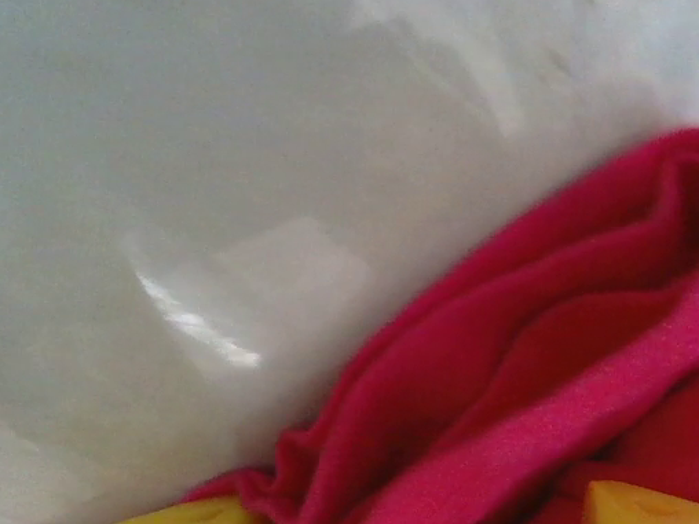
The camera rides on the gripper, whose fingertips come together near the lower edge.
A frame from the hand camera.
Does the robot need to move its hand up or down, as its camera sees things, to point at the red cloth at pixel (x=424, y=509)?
up
